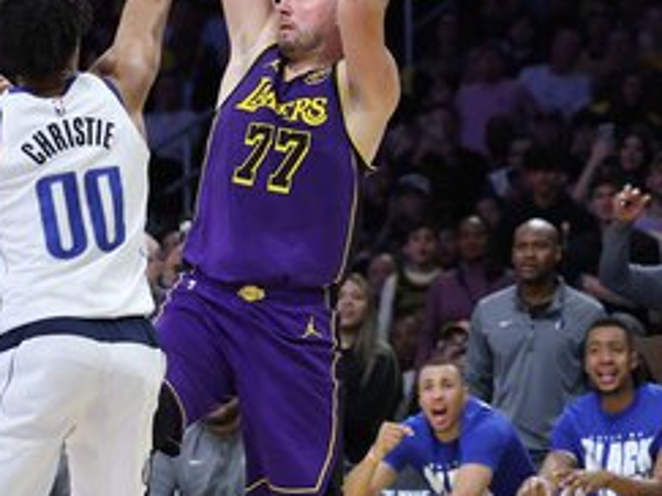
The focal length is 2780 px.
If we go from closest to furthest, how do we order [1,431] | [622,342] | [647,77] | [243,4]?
[1,431] < [243,4] < [622,342] < [647,77]

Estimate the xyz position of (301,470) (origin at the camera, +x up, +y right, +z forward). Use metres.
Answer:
(-0.59, -0.08, 7.41)

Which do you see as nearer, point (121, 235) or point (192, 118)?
point (121, 235)

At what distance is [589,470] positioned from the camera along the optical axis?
11.1 m

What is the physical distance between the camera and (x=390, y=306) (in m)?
13.5

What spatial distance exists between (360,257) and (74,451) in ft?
25.4

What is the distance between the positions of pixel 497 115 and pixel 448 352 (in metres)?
3.46

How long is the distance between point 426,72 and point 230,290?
9220 millimetres

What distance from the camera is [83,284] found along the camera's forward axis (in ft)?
21.7

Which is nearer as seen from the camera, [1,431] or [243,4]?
[1,431]

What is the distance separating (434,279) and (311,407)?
602 cm

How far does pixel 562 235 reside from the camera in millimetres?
13106

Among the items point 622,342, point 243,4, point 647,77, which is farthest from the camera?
point 647,77

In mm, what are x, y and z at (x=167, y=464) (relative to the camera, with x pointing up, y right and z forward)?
(-925, -698, 11860)

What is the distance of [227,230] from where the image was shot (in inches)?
297

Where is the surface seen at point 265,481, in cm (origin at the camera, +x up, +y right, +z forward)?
(-62, -17, 744)

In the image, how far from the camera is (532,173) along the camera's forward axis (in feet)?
44.6

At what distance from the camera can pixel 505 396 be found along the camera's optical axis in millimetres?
11941

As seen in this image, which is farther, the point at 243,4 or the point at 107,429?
the point at 243,4

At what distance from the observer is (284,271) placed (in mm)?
7448

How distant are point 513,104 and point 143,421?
929cm

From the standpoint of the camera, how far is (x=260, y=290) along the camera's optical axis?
7462 millimetres

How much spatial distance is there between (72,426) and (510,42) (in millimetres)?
10229
